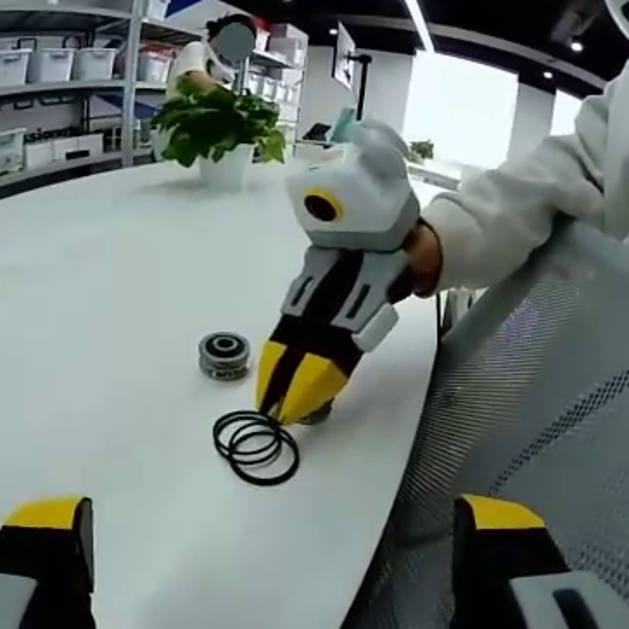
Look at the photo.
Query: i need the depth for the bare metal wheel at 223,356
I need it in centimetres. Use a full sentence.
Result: The distance between the lens and the bare metal wheel at 223,356 is 28.4cm.
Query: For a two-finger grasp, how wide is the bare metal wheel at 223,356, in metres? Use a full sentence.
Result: The span of the bare metal wheel at 223,356 from edge to edge is 0.040m.
